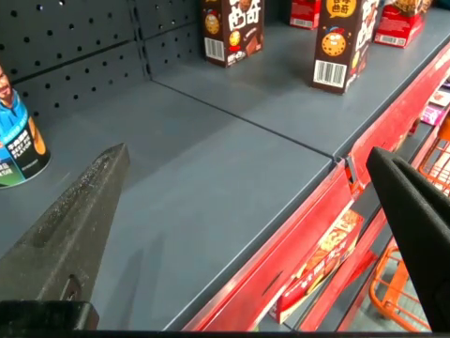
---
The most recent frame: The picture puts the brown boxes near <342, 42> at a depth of 35.0 cm.
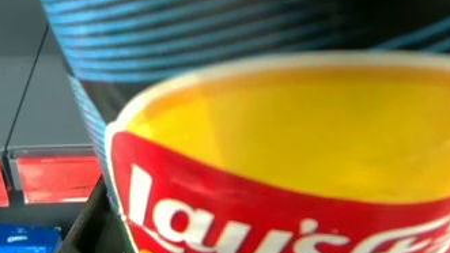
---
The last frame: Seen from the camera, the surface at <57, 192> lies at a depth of 38.1 cm.
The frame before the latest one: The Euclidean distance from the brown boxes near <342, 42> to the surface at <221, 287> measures 29.8 cm.
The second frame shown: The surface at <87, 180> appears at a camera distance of 37.8 cm.
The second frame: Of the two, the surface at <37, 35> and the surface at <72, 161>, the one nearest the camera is the surface at <72, 161>.
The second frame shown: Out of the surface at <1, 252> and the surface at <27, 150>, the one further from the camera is the surface at <1, 252>.
